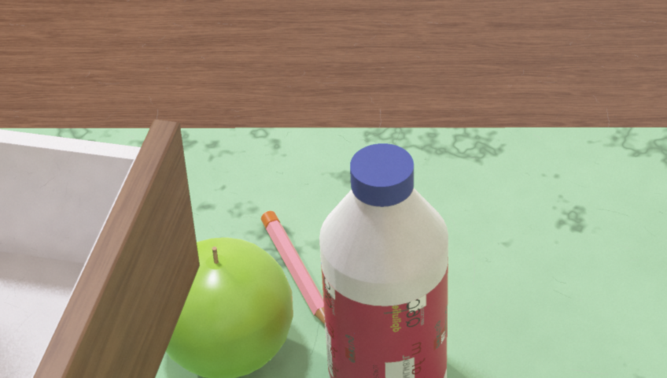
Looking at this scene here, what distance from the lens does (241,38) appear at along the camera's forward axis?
101.47 inches

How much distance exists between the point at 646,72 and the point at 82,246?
183.0 centimetres

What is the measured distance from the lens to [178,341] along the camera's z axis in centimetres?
82.4

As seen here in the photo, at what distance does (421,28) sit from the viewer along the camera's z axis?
8.457 ft

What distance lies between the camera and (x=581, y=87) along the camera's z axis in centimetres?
245.5

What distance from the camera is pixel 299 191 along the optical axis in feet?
3.166

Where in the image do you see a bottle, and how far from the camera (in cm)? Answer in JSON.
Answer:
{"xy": [385, 273], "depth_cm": 75.7}

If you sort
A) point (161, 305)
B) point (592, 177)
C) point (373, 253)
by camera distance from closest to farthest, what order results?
point (161, 305)
point (373, 253)
point (592, 177)

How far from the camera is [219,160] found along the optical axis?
3.242 ft

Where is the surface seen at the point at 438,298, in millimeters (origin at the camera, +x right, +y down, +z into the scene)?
(52, 53, 785)

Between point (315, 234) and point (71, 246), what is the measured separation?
0.691ft

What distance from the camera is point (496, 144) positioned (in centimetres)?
98.8

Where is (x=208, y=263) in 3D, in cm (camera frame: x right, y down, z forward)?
(-6.4, 3.8, 82.7)

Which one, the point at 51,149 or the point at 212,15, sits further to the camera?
the point at 212,15

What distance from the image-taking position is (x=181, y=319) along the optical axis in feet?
2.687

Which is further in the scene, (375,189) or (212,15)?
(212,15)

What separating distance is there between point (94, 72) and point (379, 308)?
1822 mm

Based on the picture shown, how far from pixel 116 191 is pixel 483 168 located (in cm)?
31.1
